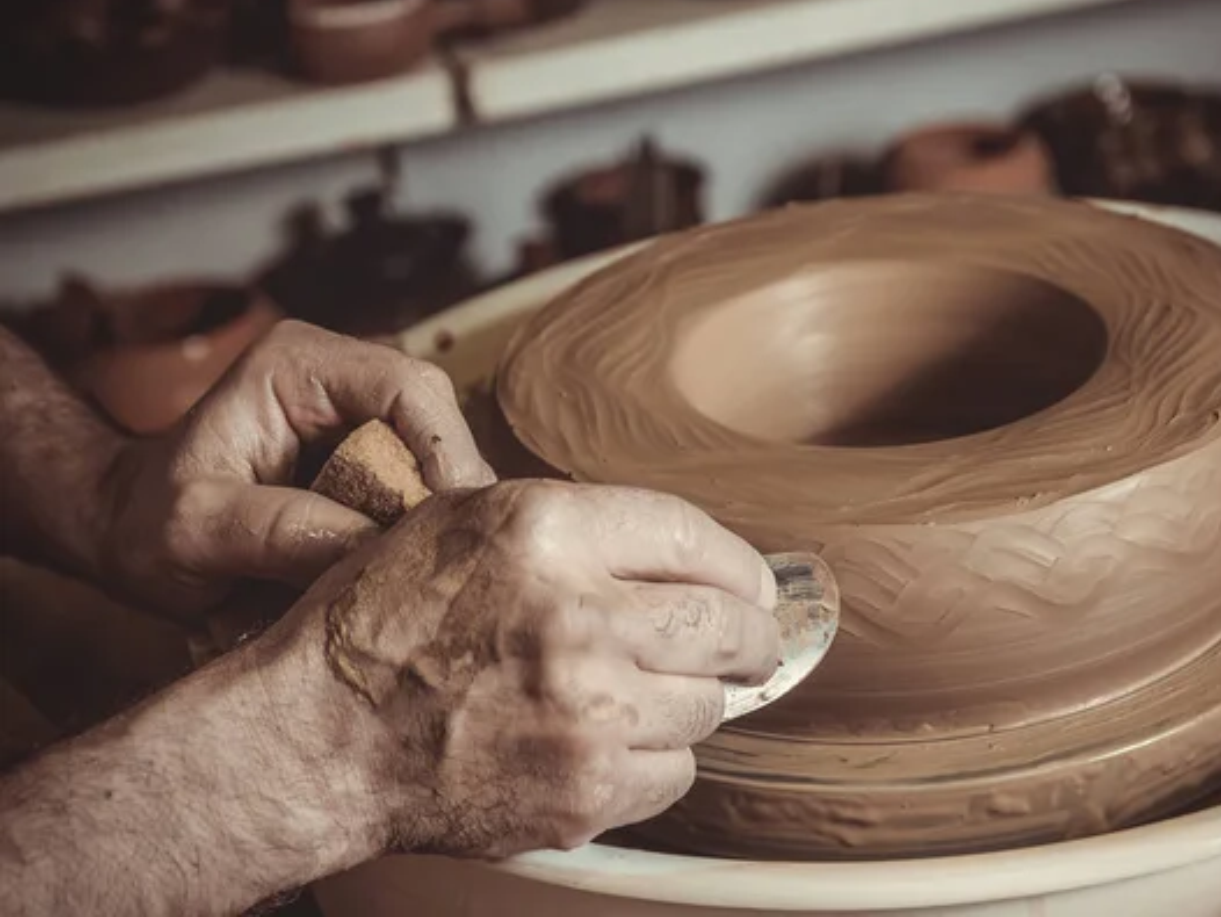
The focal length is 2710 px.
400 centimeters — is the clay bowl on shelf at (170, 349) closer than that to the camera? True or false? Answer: True.
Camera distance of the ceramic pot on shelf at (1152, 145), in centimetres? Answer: Approximately 187.1 centimeters.
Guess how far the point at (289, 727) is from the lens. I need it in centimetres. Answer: Approximately 83.2 centimeters.
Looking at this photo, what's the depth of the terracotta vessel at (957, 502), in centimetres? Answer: Approximately 89.0 centimeters.
